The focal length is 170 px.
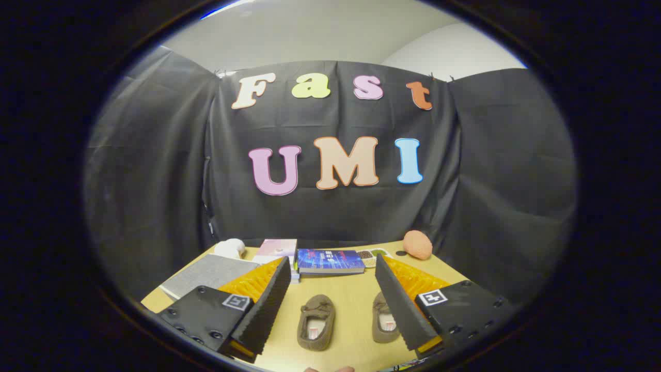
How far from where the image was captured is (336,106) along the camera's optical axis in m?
0.86

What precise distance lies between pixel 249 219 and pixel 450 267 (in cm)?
111.3

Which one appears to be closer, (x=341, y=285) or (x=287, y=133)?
(x=341, y=285)

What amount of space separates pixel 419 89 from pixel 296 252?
1331 millimetres

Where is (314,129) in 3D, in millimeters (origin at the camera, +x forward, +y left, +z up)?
(879, 113, 402)

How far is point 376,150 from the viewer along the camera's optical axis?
3.013 feet

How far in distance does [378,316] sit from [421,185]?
881mm

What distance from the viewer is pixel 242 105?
2.678 feet

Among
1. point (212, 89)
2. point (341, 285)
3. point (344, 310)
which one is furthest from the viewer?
point (212, 89)

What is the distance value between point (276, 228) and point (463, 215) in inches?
47.28

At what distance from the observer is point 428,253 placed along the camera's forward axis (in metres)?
0.61

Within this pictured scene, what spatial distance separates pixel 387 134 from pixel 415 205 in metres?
0.52

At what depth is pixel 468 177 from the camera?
83.7 centimetres

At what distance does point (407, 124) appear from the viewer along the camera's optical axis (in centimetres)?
89.8

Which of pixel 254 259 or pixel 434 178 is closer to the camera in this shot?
pixel 254 259

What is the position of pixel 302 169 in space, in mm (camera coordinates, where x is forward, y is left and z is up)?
(915, 178, 144)

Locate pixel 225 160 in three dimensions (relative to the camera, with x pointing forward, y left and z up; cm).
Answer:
(86.2, 66.3, 22.0)

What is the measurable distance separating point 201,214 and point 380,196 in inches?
45.70

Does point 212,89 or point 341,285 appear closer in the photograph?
point 341,285

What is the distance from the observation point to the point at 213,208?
905mm

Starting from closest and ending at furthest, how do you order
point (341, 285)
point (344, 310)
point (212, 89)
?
point (344, 310) < point (341, 285) < point (212, 89)

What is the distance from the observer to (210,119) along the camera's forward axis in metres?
0.79

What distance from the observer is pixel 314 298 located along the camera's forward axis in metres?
0.38
